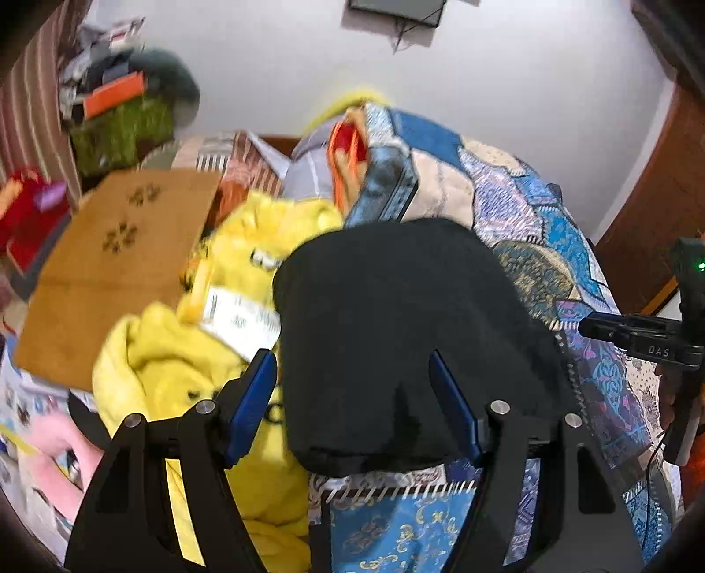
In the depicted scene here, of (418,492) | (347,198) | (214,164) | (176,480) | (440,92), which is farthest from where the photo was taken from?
(440,92)

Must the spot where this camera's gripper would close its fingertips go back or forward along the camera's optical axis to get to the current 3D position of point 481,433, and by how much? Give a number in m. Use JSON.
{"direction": "back", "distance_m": 0.066}

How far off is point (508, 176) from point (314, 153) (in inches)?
19.38

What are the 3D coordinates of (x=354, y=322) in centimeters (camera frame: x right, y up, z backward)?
(0.1, -2.6, -18.0)

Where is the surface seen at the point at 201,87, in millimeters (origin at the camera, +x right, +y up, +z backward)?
(-753, 978, -916)

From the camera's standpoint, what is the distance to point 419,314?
19.0 cm

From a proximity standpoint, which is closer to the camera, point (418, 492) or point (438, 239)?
point (418, 492)

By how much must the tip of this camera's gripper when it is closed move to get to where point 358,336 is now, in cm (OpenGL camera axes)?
(0.3, 0.1, -4.3)

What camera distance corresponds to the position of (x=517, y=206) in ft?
1.670

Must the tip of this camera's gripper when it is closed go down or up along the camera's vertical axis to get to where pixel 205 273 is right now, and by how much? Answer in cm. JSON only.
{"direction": "up", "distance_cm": 4.4}

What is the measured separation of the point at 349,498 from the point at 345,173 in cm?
41.3

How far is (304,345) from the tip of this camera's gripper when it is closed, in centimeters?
5.5

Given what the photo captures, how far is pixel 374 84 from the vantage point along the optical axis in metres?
1.006

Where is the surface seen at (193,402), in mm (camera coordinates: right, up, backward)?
(-120, -88, -163)

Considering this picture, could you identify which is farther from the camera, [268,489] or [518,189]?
[518,189]

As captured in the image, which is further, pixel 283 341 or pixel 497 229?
pixel 497 229

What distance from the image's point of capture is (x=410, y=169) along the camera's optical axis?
1.309 ft

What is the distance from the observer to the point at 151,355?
0.628 ft

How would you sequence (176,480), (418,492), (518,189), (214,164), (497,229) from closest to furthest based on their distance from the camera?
1. (176,480)
2. (418,492)
3. (497,229)
4. (518,189)
5. (214,164)

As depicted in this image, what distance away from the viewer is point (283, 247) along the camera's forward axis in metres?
0.336

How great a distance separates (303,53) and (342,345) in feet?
4.251

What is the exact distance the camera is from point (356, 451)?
12.6 centimetres

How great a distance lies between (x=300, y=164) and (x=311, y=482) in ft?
1.437

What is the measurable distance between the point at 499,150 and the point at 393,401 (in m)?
0.791

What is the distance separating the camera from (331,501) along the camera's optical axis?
157 millimetres

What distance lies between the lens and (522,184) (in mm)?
563

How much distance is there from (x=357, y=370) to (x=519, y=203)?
571 mm
